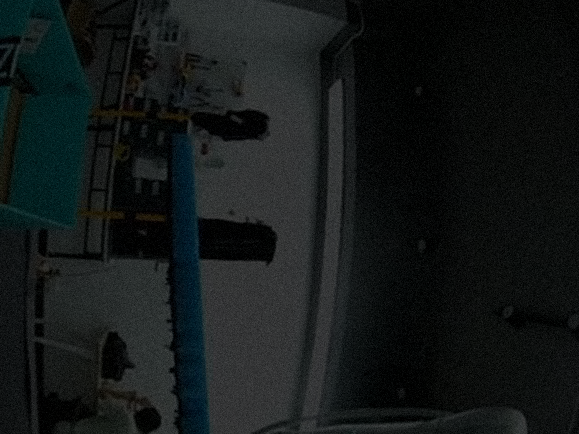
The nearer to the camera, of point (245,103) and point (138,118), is point (138,118).
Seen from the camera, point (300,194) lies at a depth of 3.57m.
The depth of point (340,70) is 3.66m.
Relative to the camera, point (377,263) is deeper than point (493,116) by 0.72m.
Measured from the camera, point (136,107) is 2.64m away.
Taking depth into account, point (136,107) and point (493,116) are 2.62m apart.
